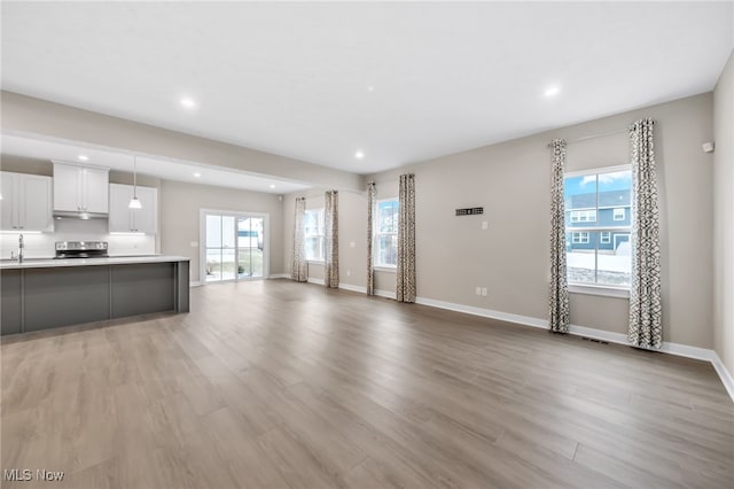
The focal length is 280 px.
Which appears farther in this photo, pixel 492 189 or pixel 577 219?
pixel 492 189

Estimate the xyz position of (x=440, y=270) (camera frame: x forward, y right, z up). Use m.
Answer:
(5.59, 1.45, -0.51)

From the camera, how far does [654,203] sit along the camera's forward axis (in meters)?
3.38

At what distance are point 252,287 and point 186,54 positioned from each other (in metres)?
6.20

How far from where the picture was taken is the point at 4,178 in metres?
5.39

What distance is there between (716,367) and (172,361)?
5654 mm

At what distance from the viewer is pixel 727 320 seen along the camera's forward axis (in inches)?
105

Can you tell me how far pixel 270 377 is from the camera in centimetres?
268

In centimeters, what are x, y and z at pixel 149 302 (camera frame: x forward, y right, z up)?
(491, -375, -100)

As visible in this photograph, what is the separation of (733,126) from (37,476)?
5.52 m

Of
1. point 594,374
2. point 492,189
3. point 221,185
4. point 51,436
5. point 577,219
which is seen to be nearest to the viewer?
point 51,436

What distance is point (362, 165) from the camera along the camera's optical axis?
6.25 meters

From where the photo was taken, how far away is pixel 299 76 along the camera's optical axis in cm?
284

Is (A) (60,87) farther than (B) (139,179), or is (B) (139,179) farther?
(B) (139,179)

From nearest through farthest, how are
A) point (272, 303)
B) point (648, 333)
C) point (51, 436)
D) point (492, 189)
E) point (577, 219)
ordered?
point (51, 436) → point (648, 333) → point (577, 219) → point (492, 189) → point (272, 303)

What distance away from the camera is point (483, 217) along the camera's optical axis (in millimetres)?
4980

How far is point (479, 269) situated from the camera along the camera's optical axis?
5016 millimetres

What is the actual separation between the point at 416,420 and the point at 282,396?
1.10 metres

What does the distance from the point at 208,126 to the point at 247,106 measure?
100 centimetres

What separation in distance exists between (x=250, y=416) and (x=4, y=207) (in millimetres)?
7167

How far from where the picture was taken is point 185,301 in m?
5.09

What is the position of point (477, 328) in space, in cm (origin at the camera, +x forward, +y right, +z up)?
(425, 165, -126)
